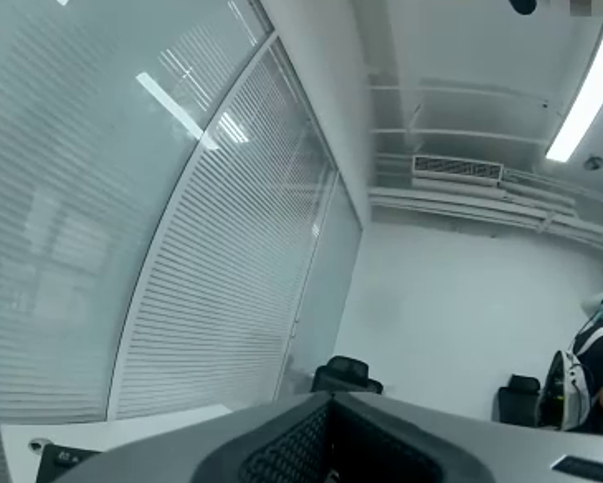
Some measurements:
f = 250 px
Relative to the camera, the spot at pixel 423,290 is deeper than the spot at pixel 293,286 by 0.8 meters.
Looking through the camera, the spot at pixel 380,296 is about 2.4 meters away.
The direct distance between the spot at pixel 430,114 and the spot at pixel 199,258 works out to 2.4 meters.
The spot at pixel 109,214 lies at roughly 0.6 meters from the camera.
From where the picture was taken, the spot at pixel 430,114 is about 2.1 meters away.
